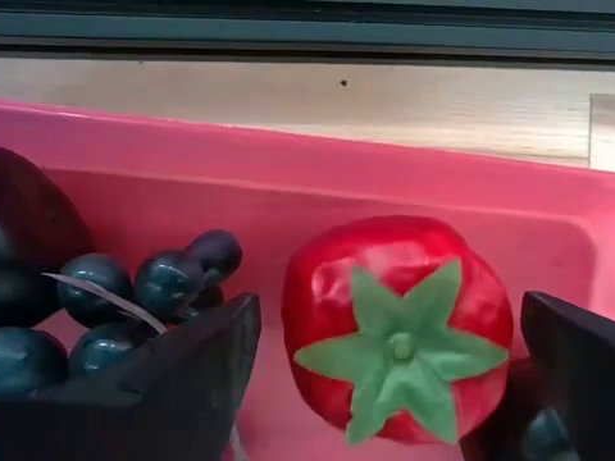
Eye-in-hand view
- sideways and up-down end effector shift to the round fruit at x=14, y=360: Left by 8.9 centimetres and down by 0.5 centimetres
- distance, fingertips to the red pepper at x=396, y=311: 1.2 centimetres
